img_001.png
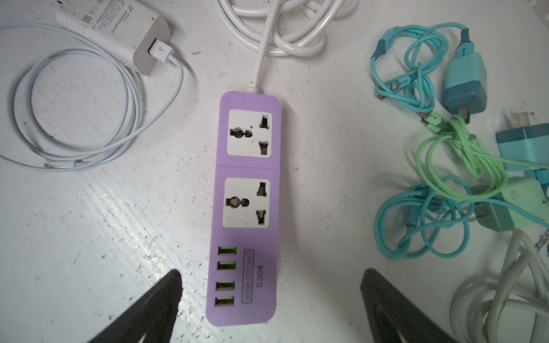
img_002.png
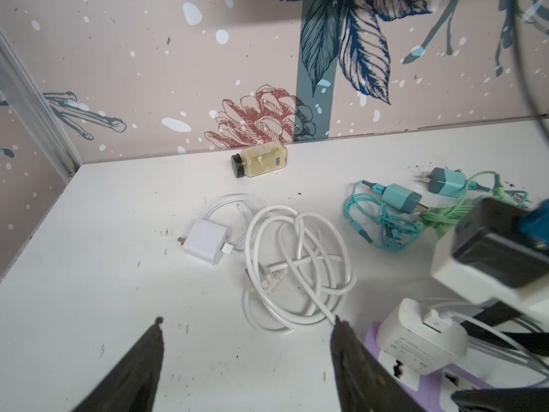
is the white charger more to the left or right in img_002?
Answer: right
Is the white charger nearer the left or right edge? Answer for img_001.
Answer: left
